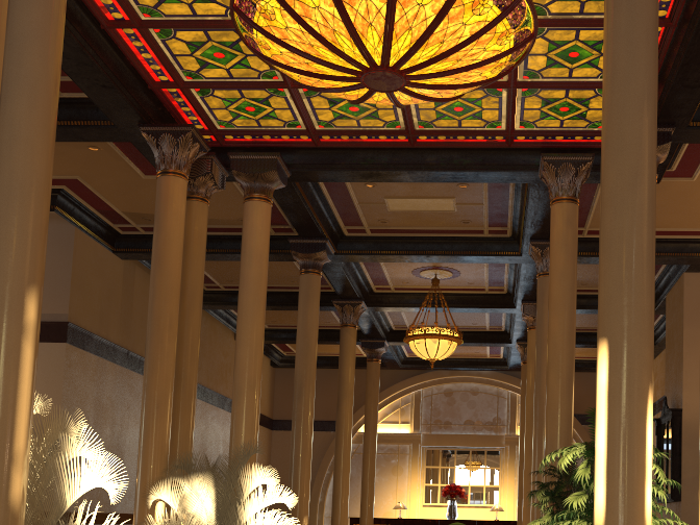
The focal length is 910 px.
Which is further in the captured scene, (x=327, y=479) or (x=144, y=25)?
(x=327, y=479)

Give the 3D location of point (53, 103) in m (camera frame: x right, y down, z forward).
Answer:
(-1.95, -1.00, 6.56)

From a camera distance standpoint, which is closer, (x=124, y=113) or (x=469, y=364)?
(x=124, y=113)

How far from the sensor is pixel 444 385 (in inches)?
1074

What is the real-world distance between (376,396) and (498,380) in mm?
5517

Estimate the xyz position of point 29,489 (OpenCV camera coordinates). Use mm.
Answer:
(-2239, 1602, 6500)

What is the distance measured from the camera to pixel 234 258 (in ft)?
55.2

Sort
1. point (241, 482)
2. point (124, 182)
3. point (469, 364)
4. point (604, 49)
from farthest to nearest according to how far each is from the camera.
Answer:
1. point (469, 364)
2. point (124, 182)
3. point (241, 482)
4. point (604, 49)

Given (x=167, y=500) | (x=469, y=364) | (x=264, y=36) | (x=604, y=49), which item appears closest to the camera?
(x=604, y=49)

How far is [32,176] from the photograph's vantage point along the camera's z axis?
20.7 feet

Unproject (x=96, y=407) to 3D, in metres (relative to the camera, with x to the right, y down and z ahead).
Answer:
(-4.31, 2.51, 15.93)

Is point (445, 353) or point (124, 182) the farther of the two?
point (445, 353)

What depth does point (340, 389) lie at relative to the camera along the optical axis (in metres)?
18.9

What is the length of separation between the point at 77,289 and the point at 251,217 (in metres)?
4.75

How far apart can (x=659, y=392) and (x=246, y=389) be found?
15065mm

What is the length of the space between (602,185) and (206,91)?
6.52 m

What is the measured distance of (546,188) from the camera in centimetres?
1264

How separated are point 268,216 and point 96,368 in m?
5.58

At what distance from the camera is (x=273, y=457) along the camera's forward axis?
27585 mm

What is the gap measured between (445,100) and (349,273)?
7703 mm

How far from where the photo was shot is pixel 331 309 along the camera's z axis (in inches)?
797

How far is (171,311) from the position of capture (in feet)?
36.3

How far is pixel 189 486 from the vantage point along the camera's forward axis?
10.6 m
